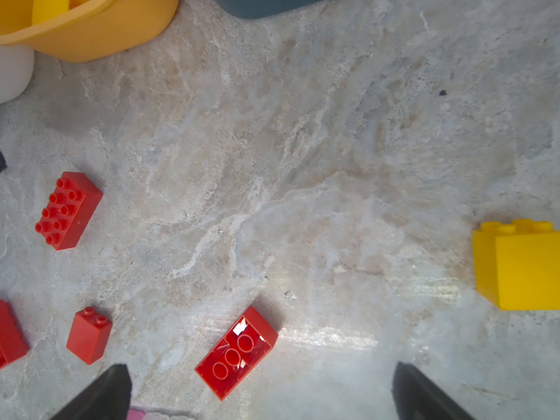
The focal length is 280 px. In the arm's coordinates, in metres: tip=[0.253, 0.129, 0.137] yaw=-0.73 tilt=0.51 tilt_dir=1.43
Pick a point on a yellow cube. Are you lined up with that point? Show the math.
Yellow cube: pixel (522, 264)
Spot straight below the gripper: (307, 281)
Error right in the image ≈ 0.118 m
Error up in the image ≈ 0.024 m
Image right, in the arm's axes = (cos(yaw), sin(yaw)) = (cos(-0.73), sin(-0.73)) = (0.745, -0.667)
Image up, in the arm's axes = (-sin(yaw), cos(yaw)) = (0.667, 0.745)
Move = error right × image right + error up × image up = 0.118 × (0.745, -0.667) + 0.024 × (0.667, 0.745) = (0.104, -0.061) m
Target = tip + move = (0.253, 0.129) + (0.104, -0.061) = (0.357, 0.068) m
Length of the move = √(0.104² + (-0.061)²) = 0.121 m
Lined up (within 0.02 m)? 0.121 ≥ 0.02, so no
